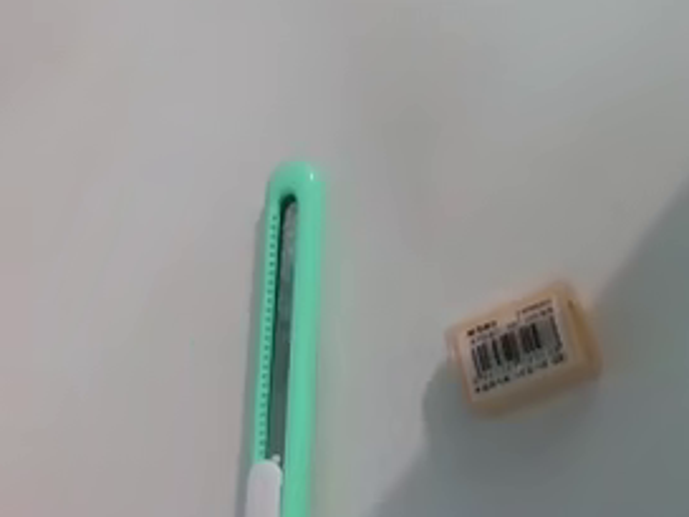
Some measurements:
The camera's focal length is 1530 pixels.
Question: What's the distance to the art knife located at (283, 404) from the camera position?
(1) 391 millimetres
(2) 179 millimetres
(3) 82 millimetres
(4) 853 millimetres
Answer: 1

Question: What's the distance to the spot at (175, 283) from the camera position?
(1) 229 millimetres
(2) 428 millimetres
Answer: 2

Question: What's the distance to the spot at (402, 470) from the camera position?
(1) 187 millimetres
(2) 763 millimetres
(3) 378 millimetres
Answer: 3

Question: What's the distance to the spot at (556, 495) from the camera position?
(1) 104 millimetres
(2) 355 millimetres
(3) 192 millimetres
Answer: 2

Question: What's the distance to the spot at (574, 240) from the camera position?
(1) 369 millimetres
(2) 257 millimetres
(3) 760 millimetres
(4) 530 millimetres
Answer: 1

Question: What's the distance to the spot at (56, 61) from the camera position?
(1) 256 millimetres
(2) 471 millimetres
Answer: 2

